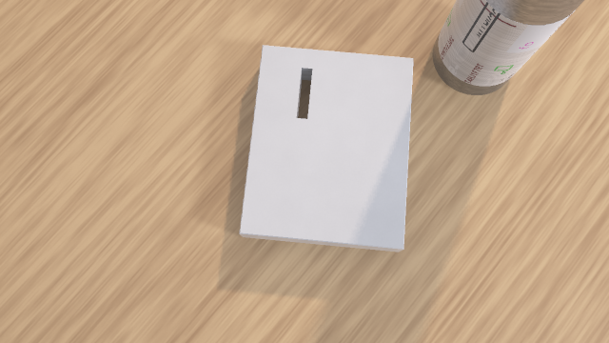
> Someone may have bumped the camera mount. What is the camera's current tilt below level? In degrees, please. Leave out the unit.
77
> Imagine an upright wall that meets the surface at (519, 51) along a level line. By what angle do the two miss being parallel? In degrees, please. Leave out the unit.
0
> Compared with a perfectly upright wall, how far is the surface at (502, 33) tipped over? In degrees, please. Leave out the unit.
0
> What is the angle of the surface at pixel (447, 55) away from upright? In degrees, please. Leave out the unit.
0
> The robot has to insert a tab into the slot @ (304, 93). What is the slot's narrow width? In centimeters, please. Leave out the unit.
0.7
